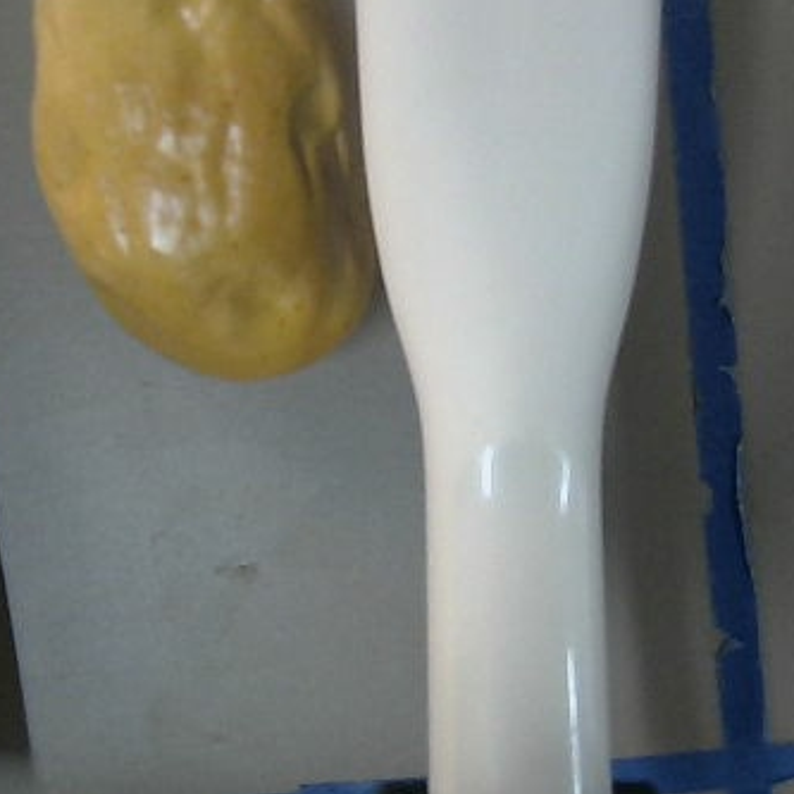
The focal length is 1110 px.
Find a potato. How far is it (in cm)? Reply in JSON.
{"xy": [194, 139], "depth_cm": 18.0}
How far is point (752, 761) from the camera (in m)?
0.249
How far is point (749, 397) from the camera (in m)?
0.236
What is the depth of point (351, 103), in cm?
19.0
